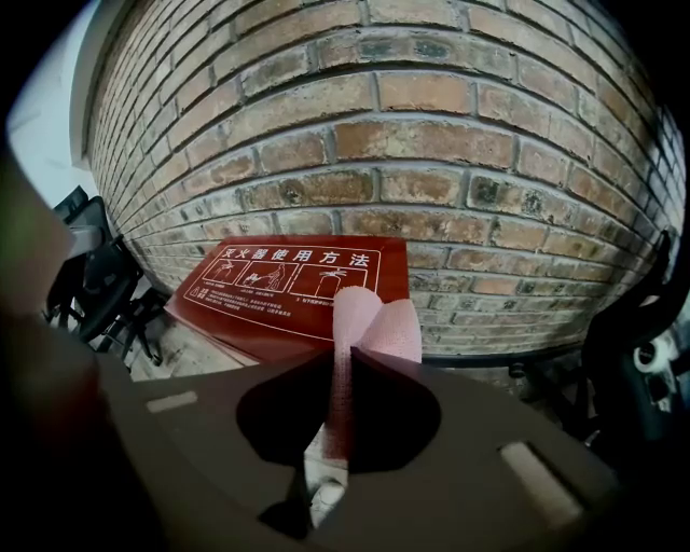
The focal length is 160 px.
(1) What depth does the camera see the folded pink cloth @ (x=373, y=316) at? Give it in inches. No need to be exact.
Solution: The depth at the folded pink cloth @ (x=373, y=316) is 5 in.
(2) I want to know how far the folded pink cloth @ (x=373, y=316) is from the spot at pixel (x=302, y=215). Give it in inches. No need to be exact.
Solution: The Euclidean distance from the folded pink cloth @ (x=373, y=316) to the spot at pixel (x=302, y=215) measures 8 in.
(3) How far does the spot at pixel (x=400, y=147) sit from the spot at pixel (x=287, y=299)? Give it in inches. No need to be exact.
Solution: The spot at pixel (x=287, y=299) and the spot at pixel (x=400, y=147) are 9 in apart.
